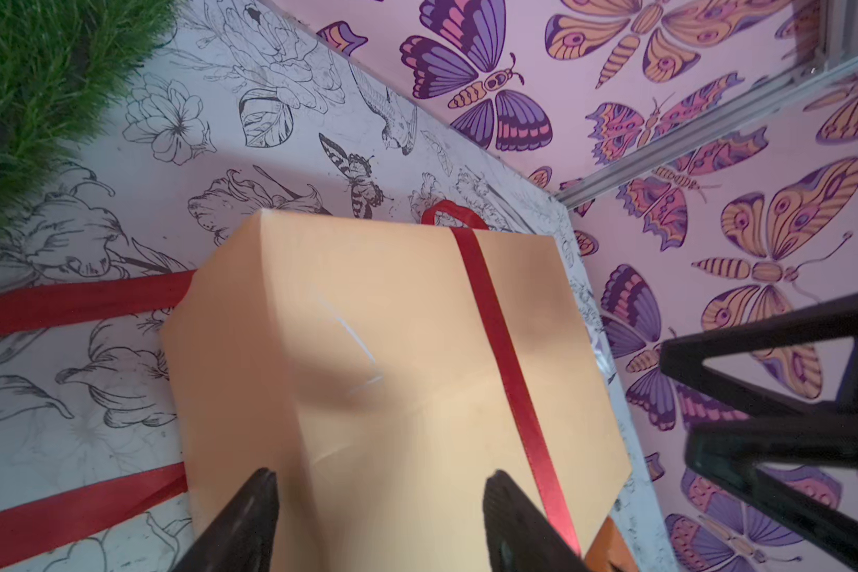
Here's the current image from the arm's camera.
In this photo, the way the red ribbon @ (34, 308) must go, left or right, to reach the orange box @ (609, 547) is right.
the red ribbon @ (34, 308) is the destination; in depth from the camera, the orange box @ (609, 547) goes closer
For the orange box @ (609, 547) versus the red ribbon @ (34, 308) in the camera frame, the vertical direction is down.
